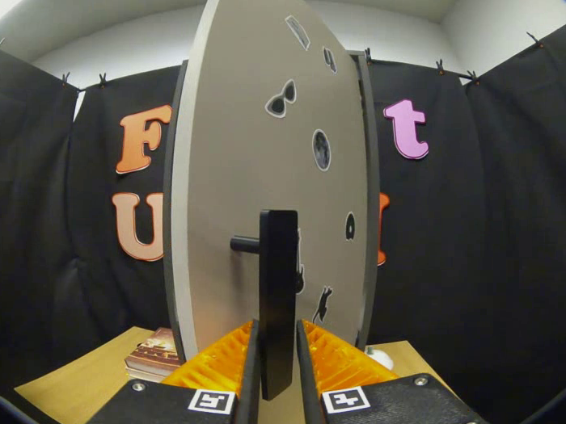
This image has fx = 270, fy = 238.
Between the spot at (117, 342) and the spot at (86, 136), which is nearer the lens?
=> spot at (117, 342)
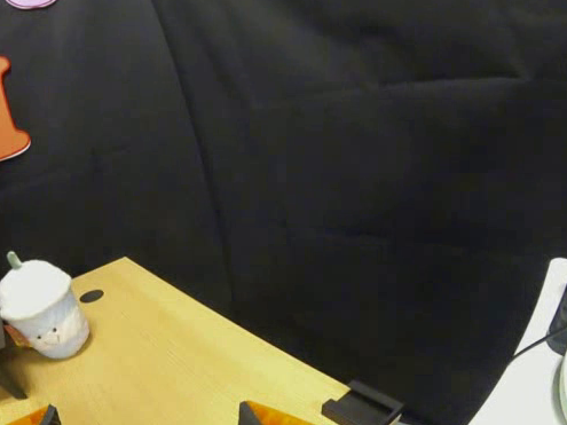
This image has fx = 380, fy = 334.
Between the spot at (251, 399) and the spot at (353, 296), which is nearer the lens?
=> spot at (251, 399)
